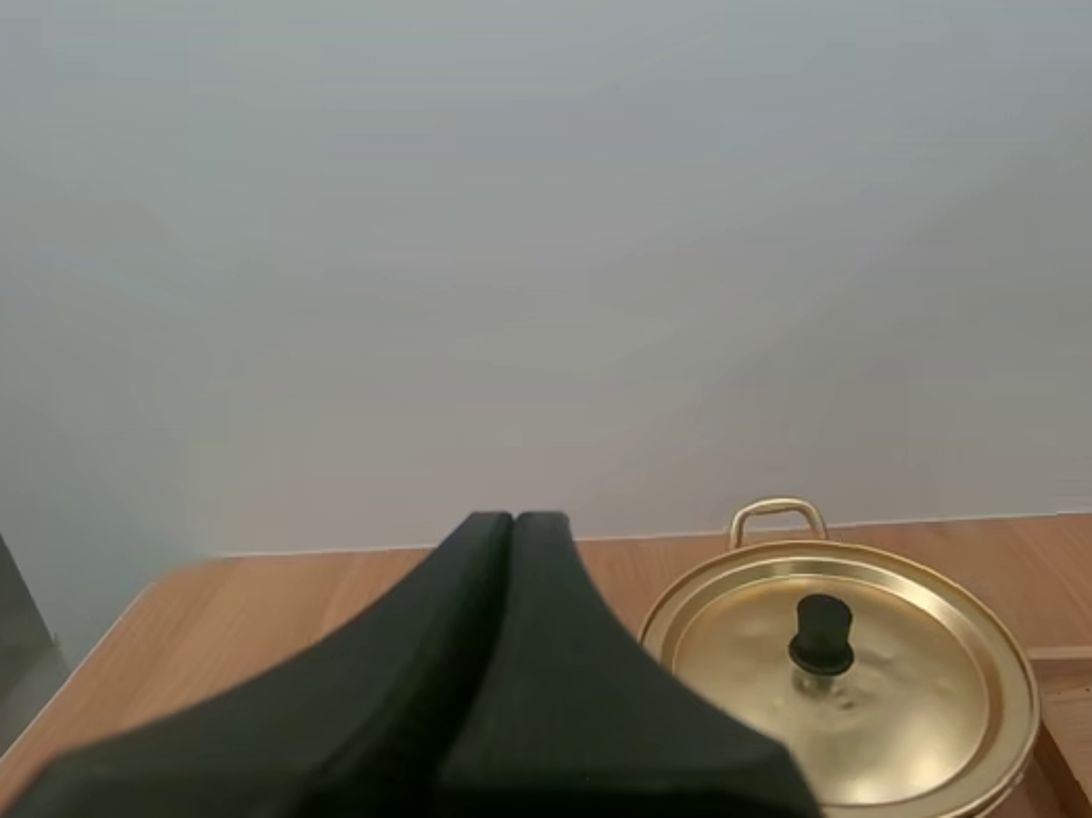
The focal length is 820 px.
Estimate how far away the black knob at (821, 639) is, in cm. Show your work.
Actual size ~ 3.3 cm
Edge pixels: (821, 595), (821, 675)
Apparent size = 675 - 595 = 80 px
Depth = focal length * actual size / apparent size = 820 * 3.3 / 80 = 33.8 cm
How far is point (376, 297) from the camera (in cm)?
51.0
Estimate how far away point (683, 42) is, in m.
0.45
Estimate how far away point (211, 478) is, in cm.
56.6
